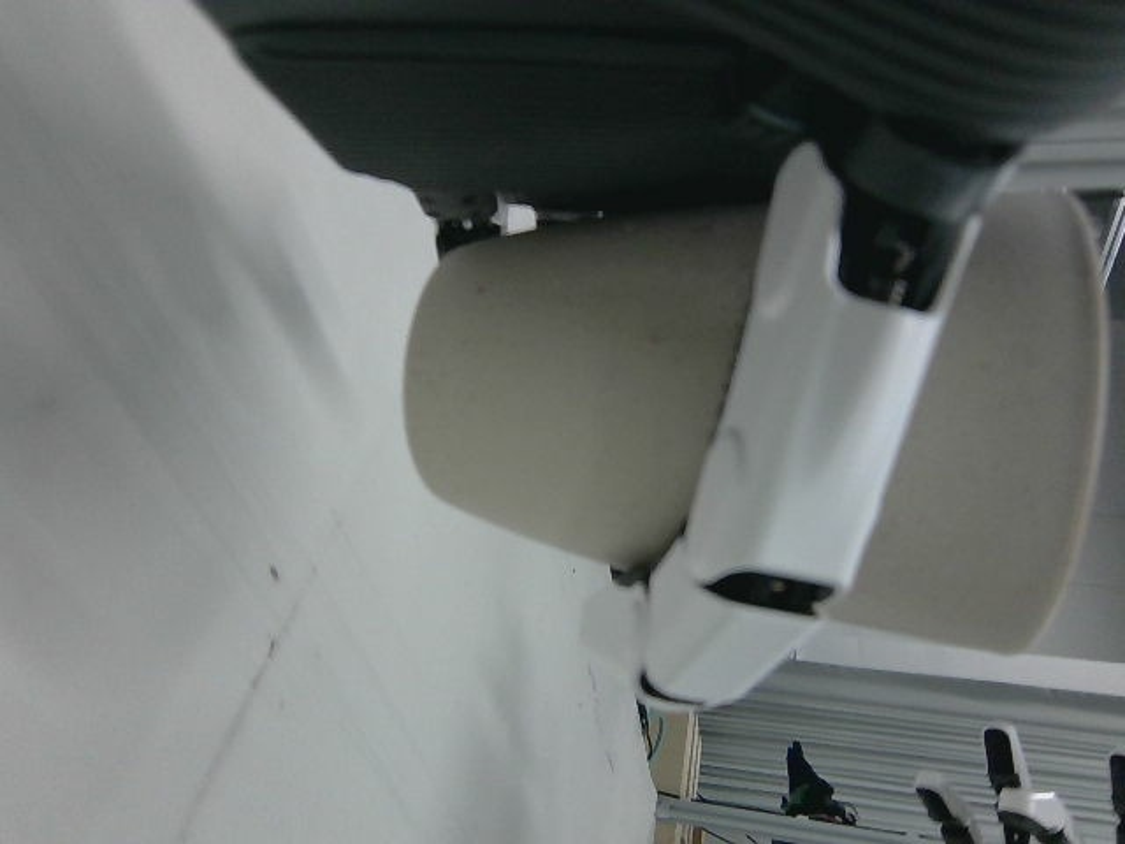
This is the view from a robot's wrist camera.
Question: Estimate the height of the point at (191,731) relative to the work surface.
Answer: 0.0 inches

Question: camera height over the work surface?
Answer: 7.0 inches

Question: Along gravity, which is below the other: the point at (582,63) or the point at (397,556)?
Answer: The point at (397,556)

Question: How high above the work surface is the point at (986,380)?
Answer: 8.2 inches

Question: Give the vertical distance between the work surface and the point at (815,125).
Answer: 7.1 inches

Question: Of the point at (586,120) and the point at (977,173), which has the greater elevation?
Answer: The point at (977,173)

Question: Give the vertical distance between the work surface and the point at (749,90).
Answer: 6.8 inches

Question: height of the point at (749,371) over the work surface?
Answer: 6.9 inches

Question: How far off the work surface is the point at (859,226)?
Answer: 7.3 inches

